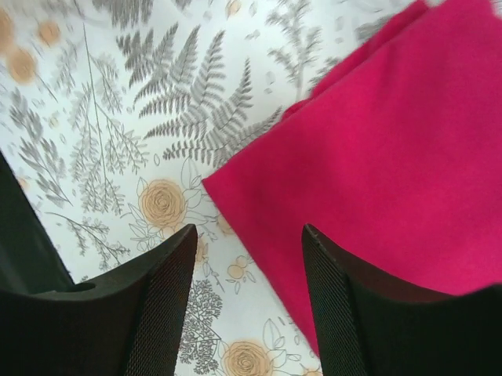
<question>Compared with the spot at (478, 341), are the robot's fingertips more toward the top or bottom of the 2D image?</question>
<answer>top</answer>
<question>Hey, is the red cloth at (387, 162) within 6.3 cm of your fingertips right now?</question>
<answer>no</answer>
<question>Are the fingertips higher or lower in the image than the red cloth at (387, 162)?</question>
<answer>lower</answer>
